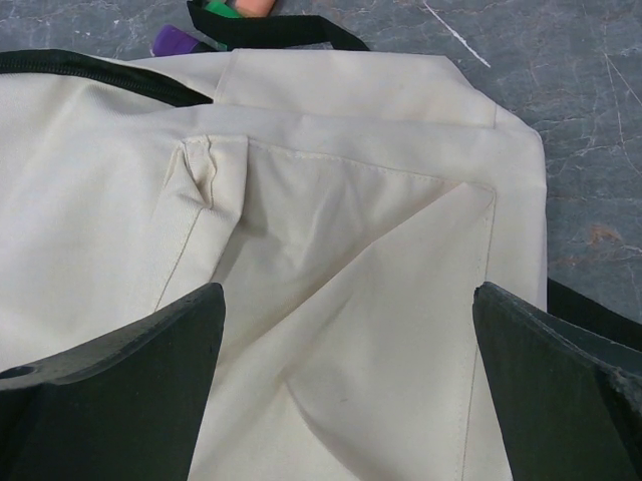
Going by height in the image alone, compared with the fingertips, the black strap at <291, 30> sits higher.
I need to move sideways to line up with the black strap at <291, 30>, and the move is 4.2 cm left.
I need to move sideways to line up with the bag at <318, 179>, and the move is 1.6 cm left.
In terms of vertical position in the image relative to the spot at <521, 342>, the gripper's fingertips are further up.
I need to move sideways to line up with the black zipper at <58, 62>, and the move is 15.7 cm left.
